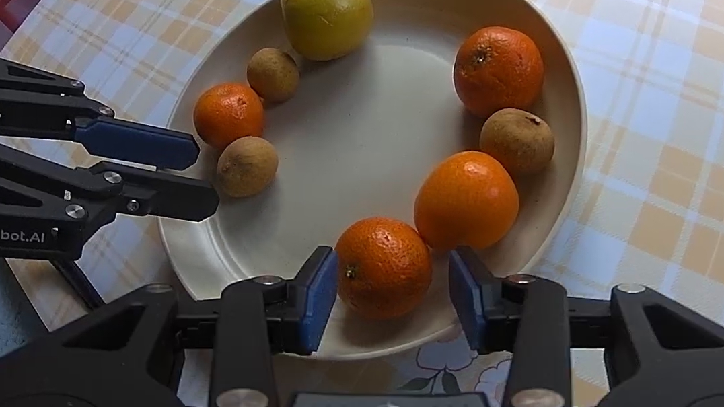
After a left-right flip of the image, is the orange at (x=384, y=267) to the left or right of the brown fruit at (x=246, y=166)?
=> left
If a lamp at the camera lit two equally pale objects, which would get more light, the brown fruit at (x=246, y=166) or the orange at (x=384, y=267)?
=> the orange
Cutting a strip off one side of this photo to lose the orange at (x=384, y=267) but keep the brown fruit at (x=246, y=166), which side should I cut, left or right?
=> right
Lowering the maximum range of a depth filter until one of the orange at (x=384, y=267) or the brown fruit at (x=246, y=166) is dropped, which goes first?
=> the brown fruit
